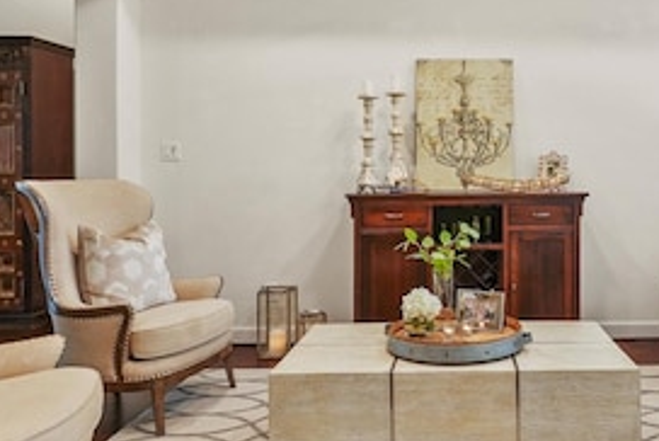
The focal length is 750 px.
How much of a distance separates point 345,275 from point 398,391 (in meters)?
2.41

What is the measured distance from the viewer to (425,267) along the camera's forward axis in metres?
4.55

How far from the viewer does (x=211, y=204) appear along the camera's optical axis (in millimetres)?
5238

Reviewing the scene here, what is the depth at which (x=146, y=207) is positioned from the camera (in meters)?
4.38

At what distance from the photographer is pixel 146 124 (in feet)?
17.2

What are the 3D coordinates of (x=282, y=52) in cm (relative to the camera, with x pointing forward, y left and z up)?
(509, 29, 114)

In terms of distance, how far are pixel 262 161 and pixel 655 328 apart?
289cm

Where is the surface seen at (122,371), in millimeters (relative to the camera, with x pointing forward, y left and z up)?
(3571, 871, -647)

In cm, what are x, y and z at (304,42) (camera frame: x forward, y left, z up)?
(506, 15, 121)

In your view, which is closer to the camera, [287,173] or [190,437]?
[190,437]

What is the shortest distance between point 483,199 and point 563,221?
509 millimetres

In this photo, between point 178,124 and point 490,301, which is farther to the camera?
point 178,124

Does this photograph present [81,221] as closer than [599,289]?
Yes

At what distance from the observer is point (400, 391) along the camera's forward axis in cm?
274

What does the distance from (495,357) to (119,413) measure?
204cm

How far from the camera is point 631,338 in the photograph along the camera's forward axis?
4888 mm

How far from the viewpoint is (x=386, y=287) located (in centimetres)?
457

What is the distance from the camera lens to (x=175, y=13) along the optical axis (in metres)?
5.17

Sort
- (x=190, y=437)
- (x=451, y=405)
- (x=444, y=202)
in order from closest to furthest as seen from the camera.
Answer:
(x=451, y=405) < (x=190, y=437) < (x=444, y=202)

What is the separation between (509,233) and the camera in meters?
4.47

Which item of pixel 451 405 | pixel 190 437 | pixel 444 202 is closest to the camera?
pixel 451 405

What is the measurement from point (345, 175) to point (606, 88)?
1873mm

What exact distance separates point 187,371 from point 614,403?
2021 millimetres
